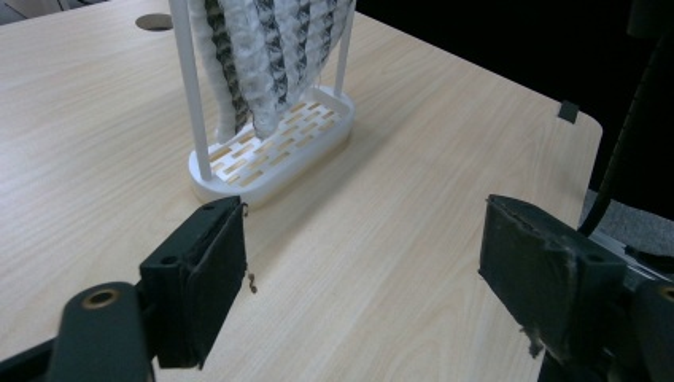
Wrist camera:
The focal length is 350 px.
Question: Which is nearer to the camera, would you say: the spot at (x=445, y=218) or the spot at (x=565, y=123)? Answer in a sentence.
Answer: Between the spot at (x=445, y=218) and the spot at (x=565, y=123), the one closer to the camera is the spot at (x=445, y=218).

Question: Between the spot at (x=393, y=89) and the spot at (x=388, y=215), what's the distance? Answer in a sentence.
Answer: The 3D distance between the spot at (x=393, y=89) and the spot at (x=388, y=215) comes to 18.6 cm.

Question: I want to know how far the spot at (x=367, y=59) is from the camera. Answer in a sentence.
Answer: The depth at the spot at (x=367, y=59) is 43.9 cm.

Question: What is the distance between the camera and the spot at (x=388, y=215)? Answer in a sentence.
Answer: The spot at (x=388, y=215) is at a depth of 27.8 cm.

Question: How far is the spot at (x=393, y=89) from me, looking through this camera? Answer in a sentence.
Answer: The spot at (x=393, y=89) sits 40.2 cm from the camera.

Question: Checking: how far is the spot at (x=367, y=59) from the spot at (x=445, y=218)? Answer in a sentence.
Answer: A straight line from the spot at (x=367, y=59) to the spot at (x=445, y=218) would be 25.0 cm long.

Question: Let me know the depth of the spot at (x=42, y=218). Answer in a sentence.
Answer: The spot at (x=42, y=218) lies at roughly 23.2 cm from the camera.

